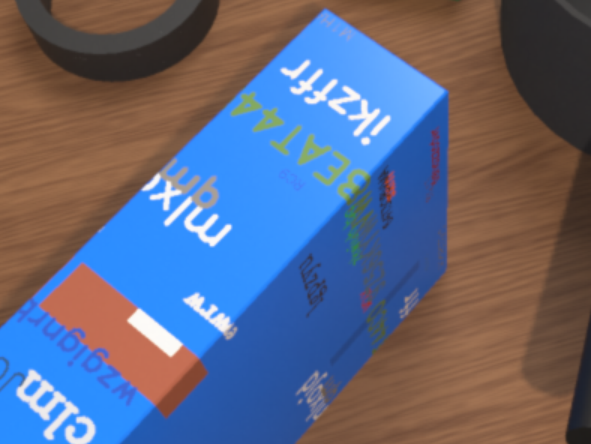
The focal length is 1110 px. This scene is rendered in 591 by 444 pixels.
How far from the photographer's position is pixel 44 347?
344mm

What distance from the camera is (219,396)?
369 millimetres

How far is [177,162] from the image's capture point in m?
0.367

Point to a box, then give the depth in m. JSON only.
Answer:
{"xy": [201, 323], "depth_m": 0.341}

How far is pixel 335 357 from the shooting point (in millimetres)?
445

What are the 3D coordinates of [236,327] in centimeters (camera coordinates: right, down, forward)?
(-1.8, 3.3, 34.5)

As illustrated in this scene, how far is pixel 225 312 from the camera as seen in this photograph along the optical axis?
0.342 m

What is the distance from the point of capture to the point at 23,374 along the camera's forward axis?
0.341 meters

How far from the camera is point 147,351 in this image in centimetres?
33.9

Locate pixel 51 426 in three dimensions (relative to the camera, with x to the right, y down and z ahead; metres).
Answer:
(-0.071, 0.060, 0.332)

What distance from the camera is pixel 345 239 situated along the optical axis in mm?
374
